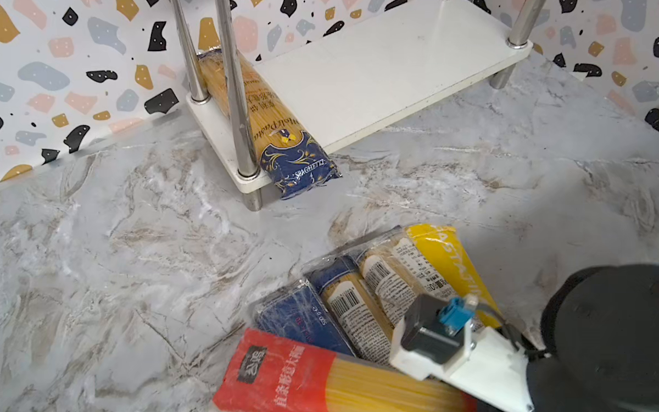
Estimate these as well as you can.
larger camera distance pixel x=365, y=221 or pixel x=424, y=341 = Pixel x=365, y=221
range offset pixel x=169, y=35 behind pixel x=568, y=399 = 36.6 cm
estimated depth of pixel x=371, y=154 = 59.4 cm
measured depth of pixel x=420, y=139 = 61.7 cm
